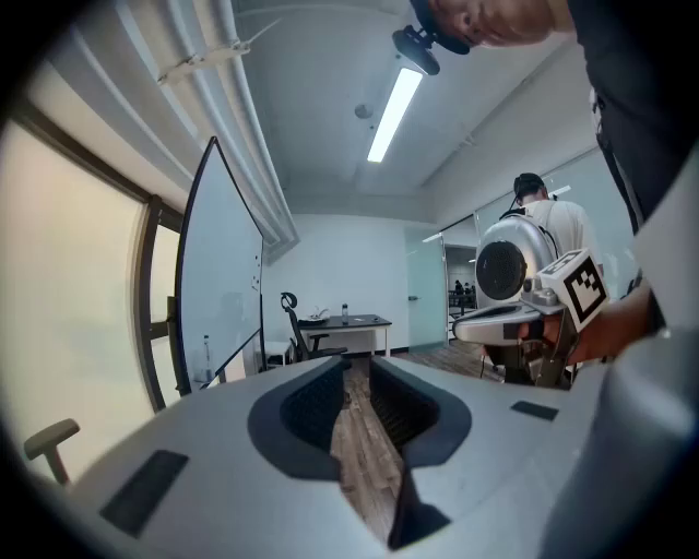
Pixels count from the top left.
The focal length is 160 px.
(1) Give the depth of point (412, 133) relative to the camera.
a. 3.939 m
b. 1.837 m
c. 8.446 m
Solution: b. 1.837 m
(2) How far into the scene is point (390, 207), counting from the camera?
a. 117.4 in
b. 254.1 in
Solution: a. 117.4 in
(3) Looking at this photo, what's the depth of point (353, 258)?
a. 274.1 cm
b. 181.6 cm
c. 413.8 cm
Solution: a. 274.1 cm
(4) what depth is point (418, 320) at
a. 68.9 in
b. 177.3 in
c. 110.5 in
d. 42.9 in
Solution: c. 110.5 in
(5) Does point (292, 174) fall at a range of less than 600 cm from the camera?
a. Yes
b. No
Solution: a. Yes
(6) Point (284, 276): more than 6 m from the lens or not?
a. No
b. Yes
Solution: a. No
